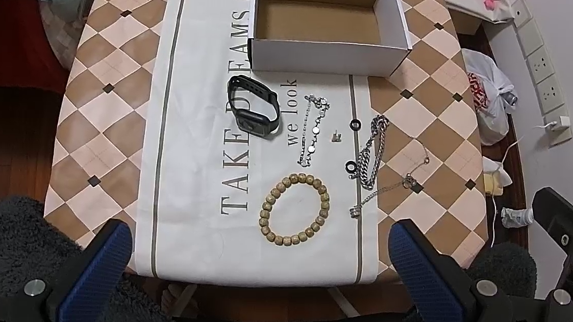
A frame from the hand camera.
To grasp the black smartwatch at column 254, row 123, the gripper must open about 2.2 inches.
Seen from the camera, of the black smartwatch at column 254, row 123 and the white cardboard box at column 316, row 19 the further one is the white cardboard box.
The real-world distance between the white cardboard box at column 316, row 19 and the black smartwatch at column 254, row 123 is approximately 7.0 inches.
